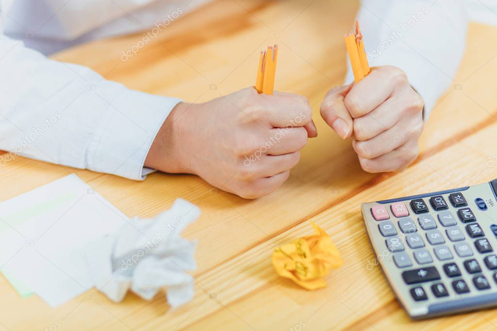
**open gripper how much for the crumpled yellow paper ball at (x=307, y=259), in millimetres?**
Roughly 55 millimetres.

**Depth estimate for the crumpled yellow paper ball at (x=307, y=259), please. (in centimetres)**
Depth: 59.6 centimetres.

